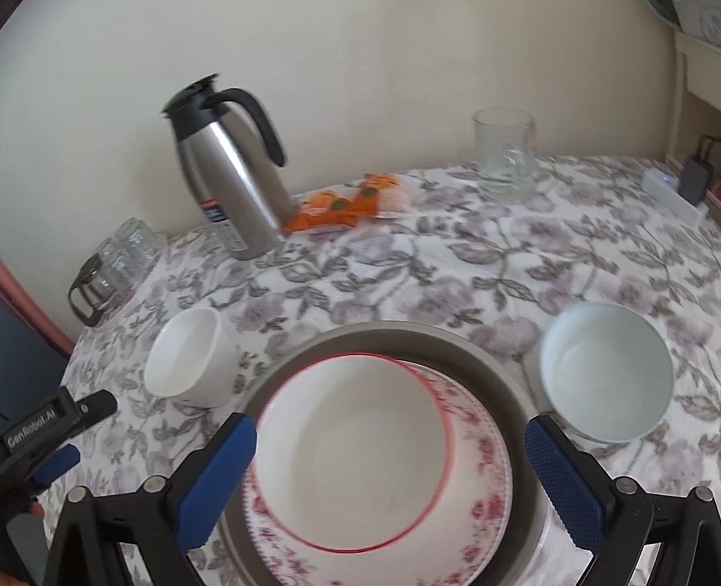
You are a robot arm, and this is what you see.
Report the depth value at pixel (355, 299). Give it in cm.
Estimated at 35.7 centimeters.

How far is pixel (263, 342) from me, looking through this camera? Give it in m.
Approximately 0.358 meters.

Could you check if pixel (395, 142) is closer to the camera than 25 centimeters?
No

